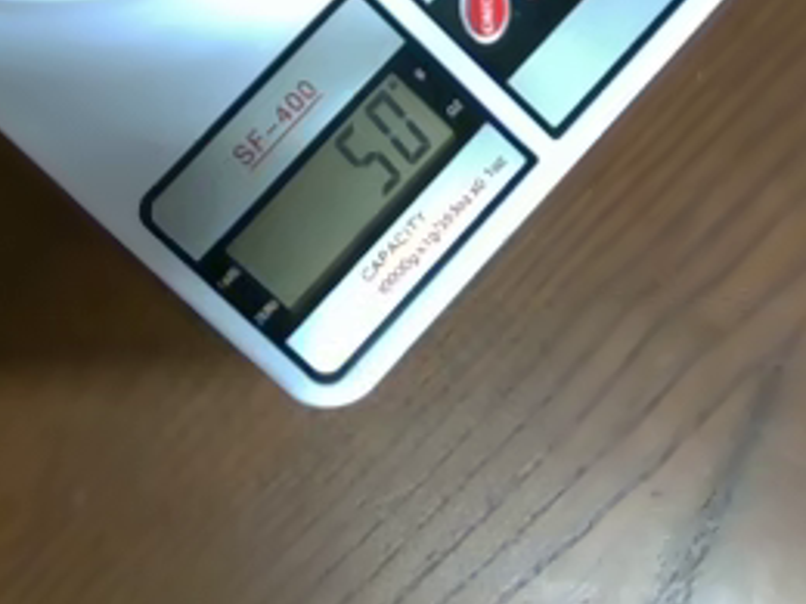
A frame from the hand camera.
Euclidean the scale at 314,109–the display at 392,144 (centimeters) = 1.8
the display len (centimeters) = 5.1
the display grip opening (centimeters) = 1.9
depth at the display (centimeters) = 21.4
